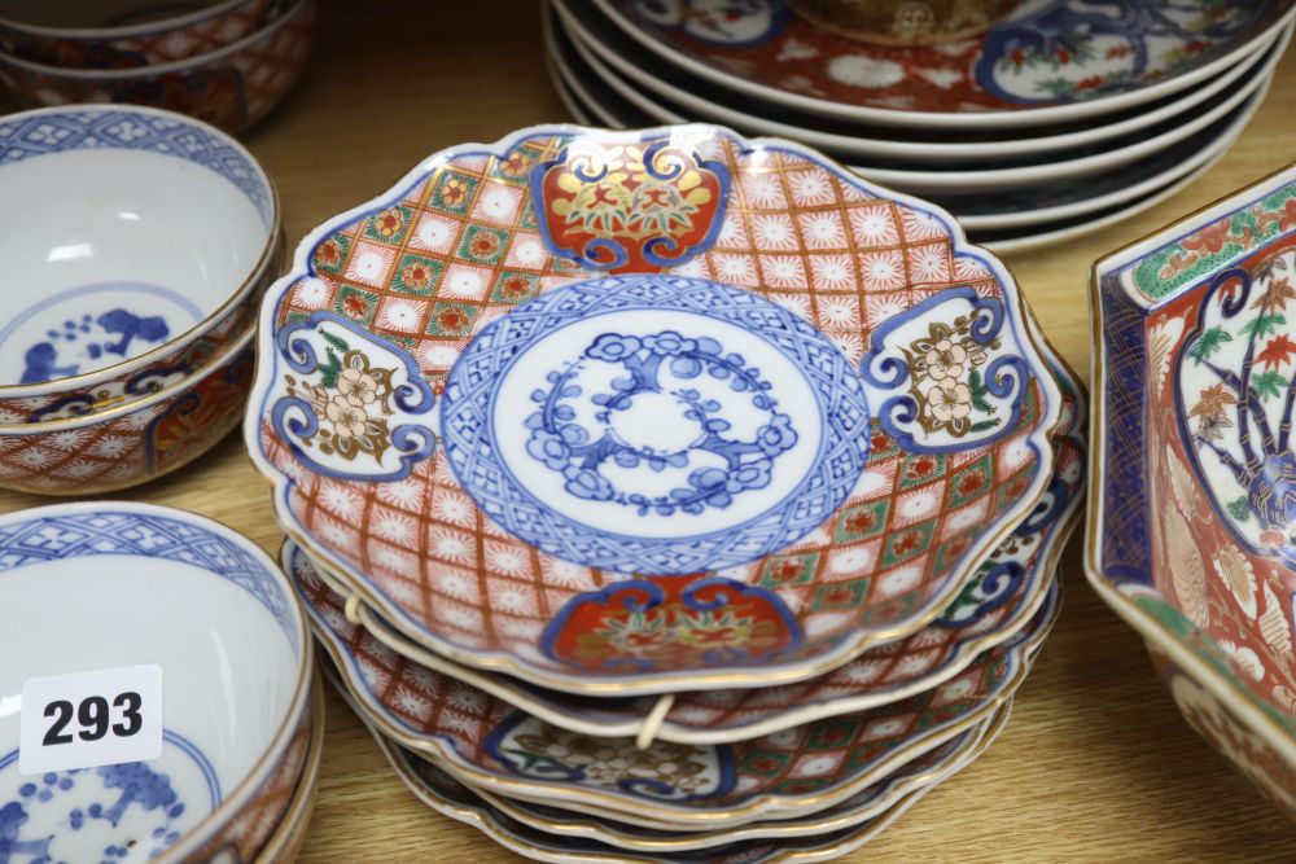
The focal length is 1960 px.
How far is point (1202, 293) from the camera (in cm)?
52.6
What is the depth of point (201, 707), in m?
0.514
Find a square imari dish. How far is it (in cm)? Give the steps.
Position in the image: (648, 411)
Endpoints: (253, 398), (1050, 424)
Size in pixels = sqrt((1050 - 253)^2 + (424 - 398)^2) = 797 px
Real size ≈ 21.5 cm
Depth = focal length * real size / size in pixels = 1960 * 21.5 / 797 = 52.9 cm
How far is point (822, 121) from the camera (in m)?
0.591
